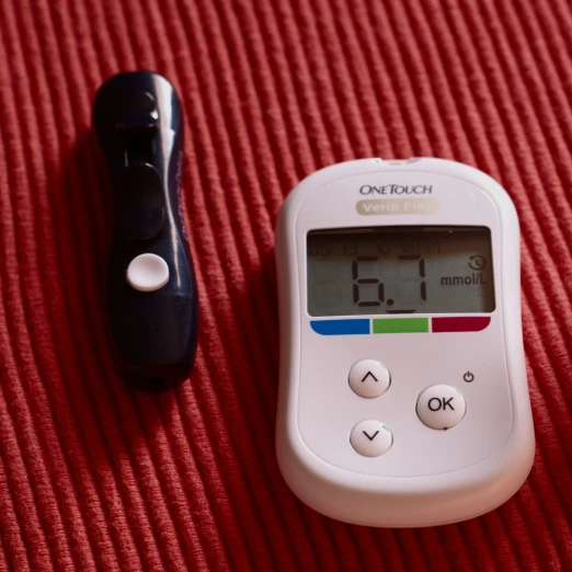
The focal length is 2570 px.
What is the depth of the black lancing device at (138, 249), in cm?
52.8
